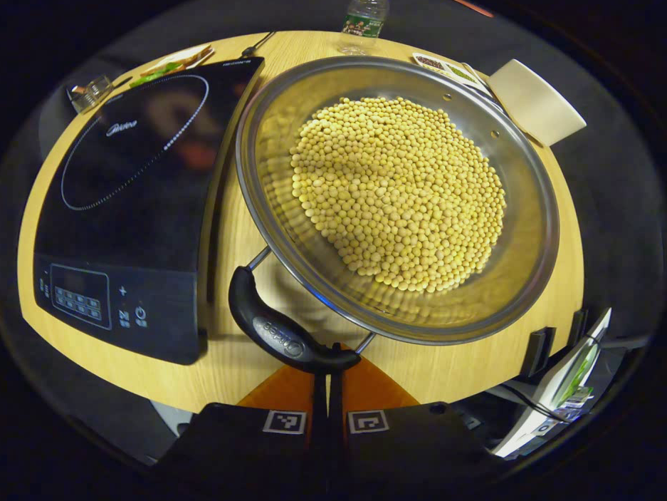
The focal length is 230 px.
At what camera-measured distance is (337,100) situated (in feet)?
0.540

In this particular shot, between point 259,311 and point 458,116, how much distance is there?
0.264 meters

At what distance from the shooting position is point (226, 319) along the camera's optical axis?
14.7 centimetres

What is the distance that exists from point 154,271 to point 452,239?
220mm

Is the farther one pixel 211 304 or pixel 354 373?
pixel 211 304

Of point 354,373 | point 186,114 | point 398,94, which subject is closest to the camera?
point 354,373

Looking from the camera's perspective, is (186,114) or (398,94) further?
(398,94)

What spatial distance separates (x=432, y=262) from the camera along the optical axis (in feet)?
0.552

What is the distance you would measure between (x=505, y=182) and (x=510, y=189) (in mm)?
10

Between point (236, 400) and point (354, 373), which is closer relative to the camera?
point (354, 373)

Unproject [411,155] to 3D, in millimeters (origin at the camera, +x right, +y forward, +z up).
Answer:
(69, 175, 95)

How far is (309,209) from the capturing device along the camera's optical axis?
15.8 cm

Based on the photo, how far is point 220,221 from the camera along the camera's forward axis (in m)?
0.155

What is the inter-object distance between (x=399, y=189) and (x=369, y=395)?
160 mm

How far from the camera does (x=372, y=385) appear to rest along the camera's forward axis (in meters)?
0.085

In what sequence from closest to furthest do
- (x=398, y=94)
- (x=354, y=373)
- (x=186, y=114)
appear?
(x=354, y=373) → (x=186, y=114) → (x=398, y=94)

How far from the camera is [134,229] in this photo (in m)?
0.106

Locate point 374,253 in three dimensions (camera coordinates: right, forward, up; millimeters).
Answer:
(30, 163, -2)

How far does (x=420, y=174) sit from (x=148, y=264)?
0.217m

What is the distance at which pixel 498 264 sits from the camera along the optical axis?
0.548ft

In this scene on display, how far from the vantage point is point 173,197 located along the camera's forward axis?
0.115m

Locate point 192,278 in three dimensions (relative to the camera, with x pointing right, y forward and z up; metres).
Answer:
(-0.079, 0.110, -0.018)

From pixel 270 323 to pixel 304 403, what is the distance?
0.043 m
